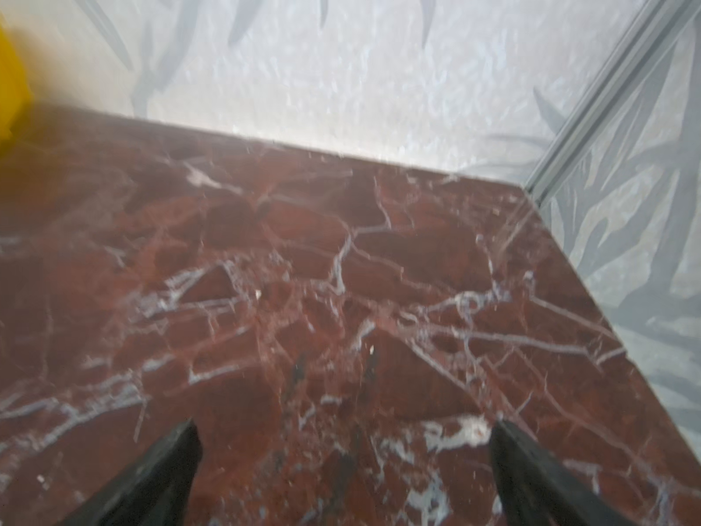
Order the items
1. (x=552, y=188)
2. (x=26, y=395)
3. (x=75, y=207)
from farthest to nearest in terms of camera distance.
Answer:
1. (x=552, y=188)
2. (x=75, y=207)
3. (x=26, y=395)

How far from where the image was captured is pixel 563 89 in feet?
1.315

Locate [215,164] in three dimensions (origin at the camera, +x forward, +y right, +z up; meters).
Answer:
(0.344, -0.160, 0.108)

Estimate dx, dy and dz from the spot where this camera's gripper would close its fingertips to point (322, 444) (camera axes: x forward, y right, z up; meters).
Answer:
(0.089, -0.014, -0.054)

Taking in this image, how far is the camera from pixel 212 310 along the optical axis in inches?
8.86

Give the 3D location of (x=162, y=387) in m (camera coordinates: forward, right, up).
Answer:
(0.185, -0.120, -0.075)

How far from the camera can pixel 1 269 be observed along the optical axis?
213mm

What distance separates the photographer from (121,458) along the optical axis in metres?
0.158

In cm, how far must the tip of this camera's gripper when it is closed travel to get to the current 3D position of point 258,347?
13.6

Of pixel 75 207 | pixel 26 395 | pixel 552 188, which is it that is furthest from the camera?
pixel 552 188

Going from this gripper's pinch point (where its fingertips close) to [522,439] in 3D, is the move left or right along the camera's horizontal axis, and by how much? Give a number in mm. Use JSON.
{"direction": "right", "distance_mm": 51}

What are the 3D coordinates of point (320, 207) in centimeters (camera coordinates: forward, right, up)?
(33.0, -3.5, 5.8)

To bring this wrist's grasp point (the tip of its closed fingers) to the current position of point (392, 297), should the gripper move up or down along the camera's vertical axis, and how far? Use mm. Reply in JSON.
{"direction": "up", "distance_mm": 21}

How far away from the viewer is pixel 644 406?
0.246 m

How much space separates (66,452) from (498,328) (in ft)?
1.023

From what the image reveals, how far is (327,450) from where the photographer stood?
7.13 inches

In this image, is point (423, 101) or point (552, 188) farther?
point (552, 188)

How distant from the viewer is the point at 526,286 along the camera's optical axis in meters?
0.311

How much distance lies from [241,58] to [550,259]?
438mm

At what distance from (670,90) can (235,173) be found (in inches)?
19.13

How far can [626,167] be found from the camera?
1.209ft

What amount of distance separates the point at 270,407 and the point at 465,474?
129 mm

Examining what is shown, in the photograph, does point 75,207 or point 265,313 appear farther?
point 75,207

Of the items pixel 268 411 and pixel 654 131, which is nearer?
pixel 268 411

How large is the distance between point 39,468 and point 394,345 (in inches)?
8.67

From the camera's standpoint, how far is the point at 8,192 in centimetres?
26.0

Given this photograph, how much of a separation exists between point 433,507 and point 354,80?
0.421m
